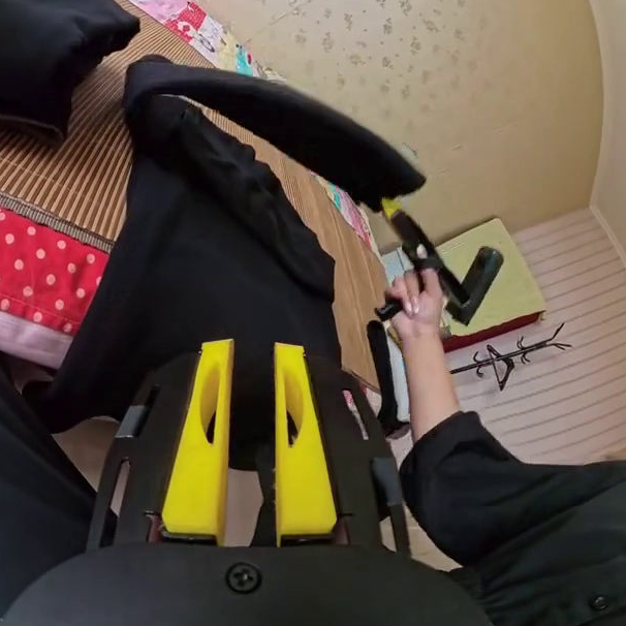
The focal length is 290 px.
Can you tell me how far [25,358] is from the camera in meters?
0.15

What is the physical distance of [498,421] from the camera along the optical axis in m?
2.25

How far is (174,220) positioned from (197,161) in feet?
0.41

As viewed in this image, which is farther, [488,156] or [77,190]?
[488,156]

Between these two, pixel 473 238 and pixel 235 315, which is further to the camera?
pixel 473 238

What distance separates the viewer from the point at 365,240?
154.4 centimetres

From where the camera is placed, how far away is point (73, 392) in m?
0.19

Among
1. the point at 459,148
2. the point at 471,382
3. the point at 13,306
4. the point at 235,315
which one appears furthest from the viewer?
the point at 471,382

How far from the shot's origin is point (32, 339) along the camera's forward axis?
0.15m

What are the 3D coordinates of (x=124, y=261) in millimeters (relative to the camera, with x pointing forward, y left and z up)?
(211, 156, 48)

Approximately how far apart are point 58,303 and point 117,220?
103 millimetres

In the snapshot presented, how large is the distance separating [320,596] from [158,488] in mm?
46

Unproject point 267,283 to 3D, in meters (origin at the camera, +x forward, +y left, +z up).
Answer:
(0.427, 0.067, 0.044)

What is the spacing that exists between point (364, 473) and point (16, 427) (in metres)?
0.22

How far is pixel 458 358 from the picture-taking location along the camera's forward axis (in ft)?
8.28

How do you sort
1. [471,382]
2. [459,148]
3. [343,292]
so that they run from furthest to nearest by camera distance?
[471,382], [459,148], [343,292]

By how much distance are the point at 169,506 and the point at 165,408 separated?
33 mm

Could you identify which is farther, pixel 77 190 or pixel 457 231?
pixel 457 231

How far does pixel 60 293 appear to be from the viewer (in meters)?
0.17

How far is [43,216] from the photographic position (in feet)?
0.54

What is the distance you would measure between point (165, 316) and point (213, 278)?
81 millimetres

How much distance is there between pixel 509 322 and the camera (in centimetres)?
227.7

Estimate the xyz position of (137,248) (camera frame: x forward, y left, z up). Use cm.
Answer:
(22.5, 15.1, 6.2)
